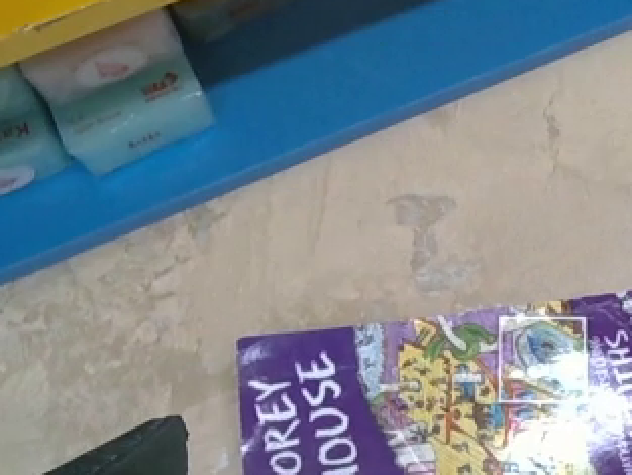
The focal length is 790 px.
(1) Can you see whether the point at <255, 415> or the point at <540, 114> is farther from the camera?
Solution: the point at <540, 114>
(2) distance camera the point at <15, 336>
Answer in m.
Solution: ~0.414 m
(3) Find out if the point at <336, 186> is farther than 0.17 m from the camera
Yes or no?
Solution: yes
